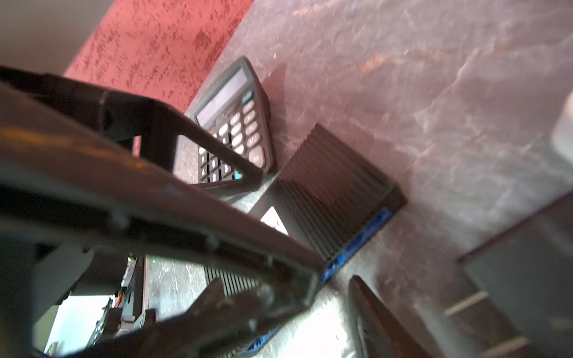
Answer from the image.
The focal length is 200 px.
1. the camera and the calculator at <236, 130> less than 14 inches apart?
Yes.
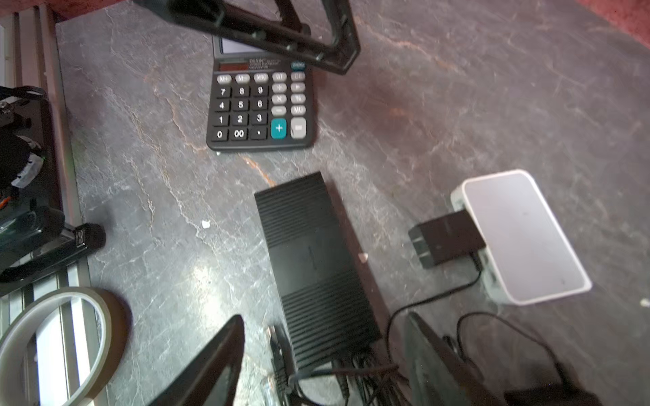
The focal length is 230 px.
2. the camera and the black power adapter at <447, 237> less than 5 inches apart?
No.
